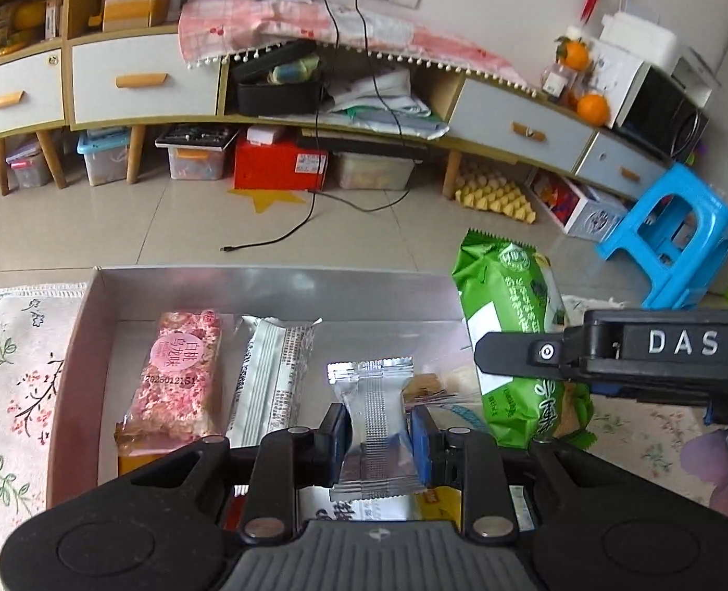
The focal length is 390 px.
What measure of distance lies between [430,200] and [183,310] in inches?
31.50

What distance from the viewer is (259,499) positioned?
0.066 meters

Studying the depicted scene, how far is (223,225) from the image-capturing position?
67.9cm

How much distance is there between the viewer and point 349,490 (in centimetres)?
11.5

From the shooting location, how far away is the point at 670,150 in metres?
0.778

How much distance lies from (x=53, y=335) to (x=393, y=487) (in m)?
0.173

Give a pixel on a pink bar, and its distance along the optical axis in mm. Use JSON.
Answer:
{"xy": [178, 376], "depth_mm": 141}

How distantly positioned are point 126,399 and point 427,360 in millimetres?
148

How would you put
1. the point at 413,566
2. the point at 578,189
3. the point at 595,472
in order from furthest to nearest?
the point at 578,189
the point at 595,472
the point at 413,566

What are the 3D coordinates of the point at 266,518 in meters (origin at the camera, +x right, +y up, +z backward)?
(-0.018, -0.040, -0.060)

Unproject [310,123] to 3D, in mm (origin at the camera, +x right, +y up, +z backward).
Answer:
(-100, 318, -659)

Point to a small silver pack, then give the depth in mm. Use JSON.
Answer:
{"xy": [376, 423], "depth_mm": 124}

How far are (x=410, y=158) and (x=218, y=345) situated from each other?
699mm

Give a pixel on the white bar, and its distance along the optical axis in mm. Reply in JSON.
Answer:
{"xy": [272, 381], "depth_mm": 160}

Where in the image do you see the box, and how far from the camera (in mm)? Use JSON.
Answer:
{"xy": [277, 287], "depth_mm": 174}

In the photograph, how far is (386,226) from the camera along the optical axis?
77.8cm

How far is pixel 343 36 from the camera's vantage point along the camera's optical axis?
1.841 feet

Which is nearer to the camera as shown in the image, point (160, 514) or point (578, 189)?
point (160, 514)

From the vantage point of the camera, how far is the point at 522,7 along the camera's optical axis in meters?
0.696

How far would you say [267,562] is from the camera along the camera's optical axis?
48 millimetres

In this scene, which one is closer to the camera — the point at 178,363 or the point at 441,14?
the point at 178,363
